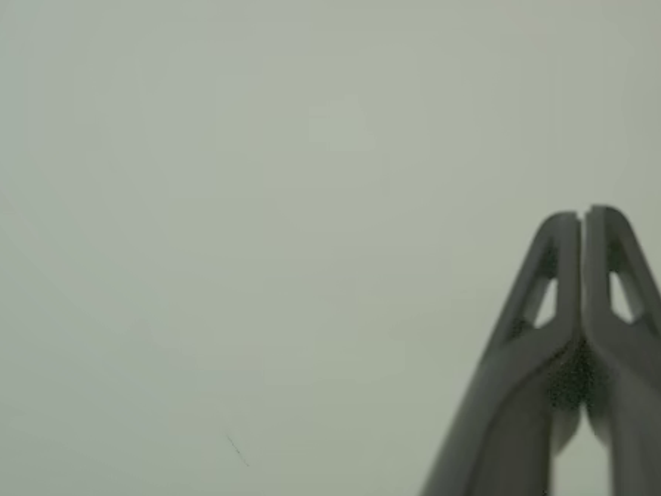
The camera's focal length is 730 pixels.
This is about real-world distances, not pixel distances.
The segment joining the point at column 70, row 105 and the point at column 394, row 6 has a length of 247 millimeters.
The distance between the lens and the point at column 235, row 11 is 528 millimeters.
The depth at the point at column 299, row 404 is 757 millimeters.
